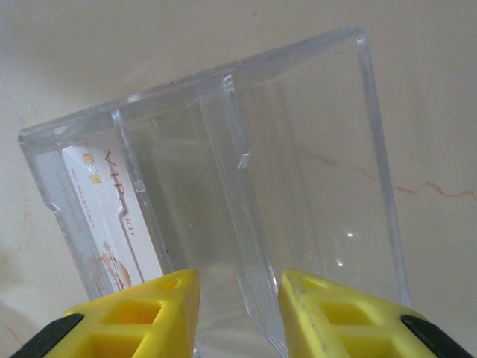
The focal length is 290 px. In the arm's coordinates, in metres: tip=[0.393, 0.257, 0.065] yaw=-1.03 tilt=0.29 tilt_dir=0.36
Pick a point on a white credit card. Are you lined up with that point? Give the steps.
White credit card: pixel (95, 162)
Going straight down, the gripper lands at: (235, 230)
Offset right in the image ≈ -0.063 m
Offset up in the image ≈ 0.033 m
Image right, in the arm's axes = (cos(yaw), sin(yaw)) = (cos(-1.03), sin(-1.03)) = (0.515, -0.857)
Image up, in the arm's axes = (-sin(yaw), cos(yaw)) = (0.857, 0.515)
Move = offset right × image right + offset up × image up = -0.063 × (0.515, -0.857) + 0.033 × (0.857, 0.515) = (-0.004, 0.071) m
New position = tip + move = (0.393, 0.257) + (-0.004, 0.071) = (0.389, 0.328) m
Distance to move = √((-0.004)² + 0.071²) = 0.071 m
Lined up (within 0.02 m)? 0.071 ≥ 0.02, so no
